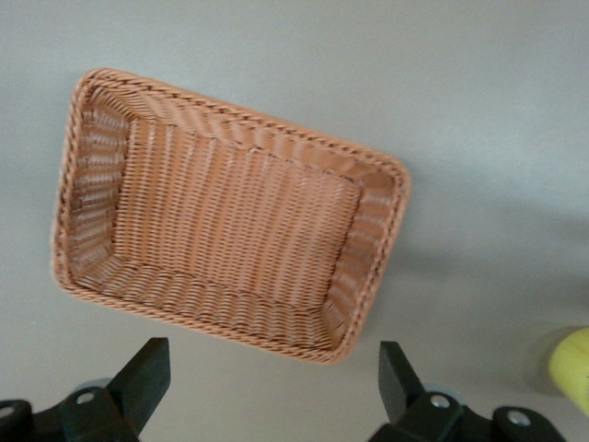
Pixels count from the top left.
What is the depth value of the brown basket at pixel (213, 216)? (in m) ~0.426 metres.
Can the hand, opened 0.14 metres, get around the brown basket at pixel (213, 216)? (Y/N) N.
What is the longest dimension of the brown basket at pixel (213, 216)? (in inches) ~13.6 inches.
